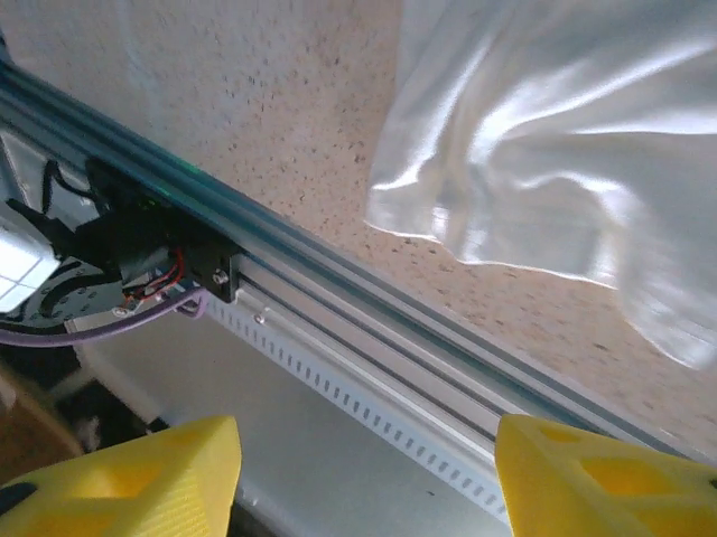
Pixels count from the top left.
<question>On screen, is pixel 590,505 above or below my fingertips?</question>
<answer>below</answer>
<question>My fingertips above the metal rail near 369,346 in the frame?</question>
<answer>no</answer>
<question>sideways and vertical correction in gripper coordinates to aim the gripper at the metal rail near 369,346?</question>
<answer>right 0.2 in, down 5.2 in</answer>
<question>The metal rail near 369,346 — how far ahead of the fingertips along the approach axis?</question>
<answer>8.4 in</answer>
